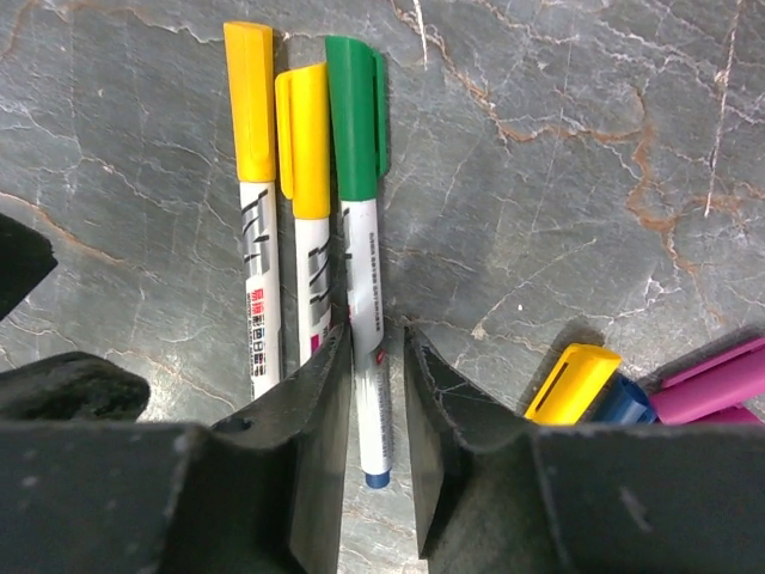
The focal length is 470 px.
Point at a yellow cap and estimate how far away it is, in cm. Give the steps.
Pixel: (301, 89)
Opposite edges: (301, 69), (304, 218)
Size in pixels = √((304 − 301)² + (218 − 69)²) = 149 px
Actual size ≈ 3.9 cm
Depth = focal length × actual size / size in pixels = 470 × 3.9 / 149 = 12.3 cm
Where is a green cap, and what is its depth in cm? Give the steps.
Pixel: (354, 65)
Opposite edges: (354, 40), (366, 199)
Size in pixels = √((366 − 354)² + (199 − 40)²) = 159 px
Actual size ≈ 3.9 cm
Depth = focal length × actual size / size in pixels = 470 × 3.9 / 159 = 11.5 cm
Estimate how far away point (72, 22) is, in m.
0.131
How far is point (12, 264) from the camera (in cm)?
8.2
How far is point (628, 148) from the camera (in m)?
0.127
